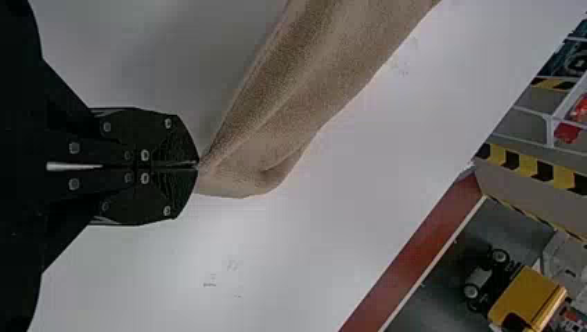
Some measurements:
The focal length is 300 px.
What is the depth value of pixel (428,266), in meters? 2.723 m
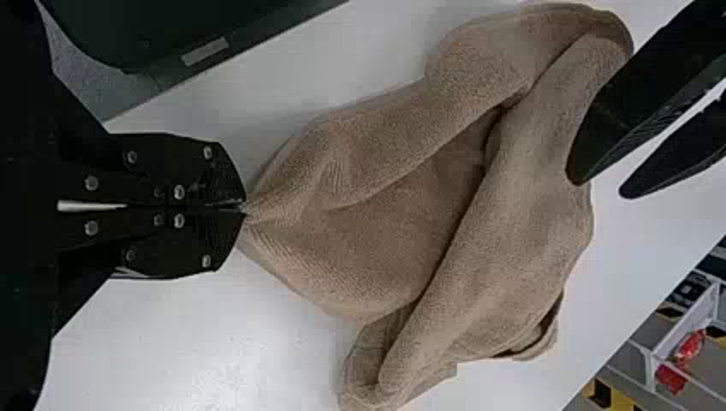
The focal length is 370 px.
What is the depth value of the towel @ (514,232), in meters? 0.254 m
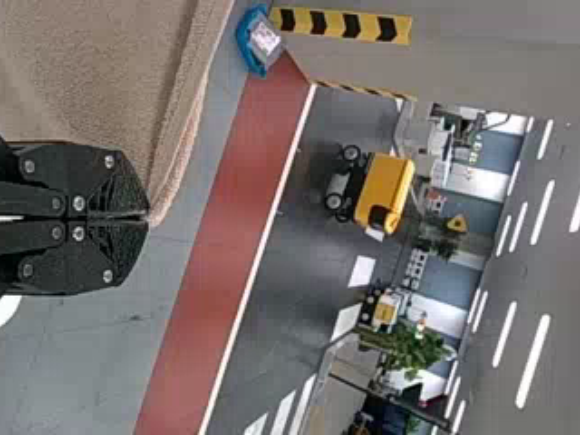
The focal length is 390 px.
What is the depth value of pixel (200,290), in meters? 2.390 m
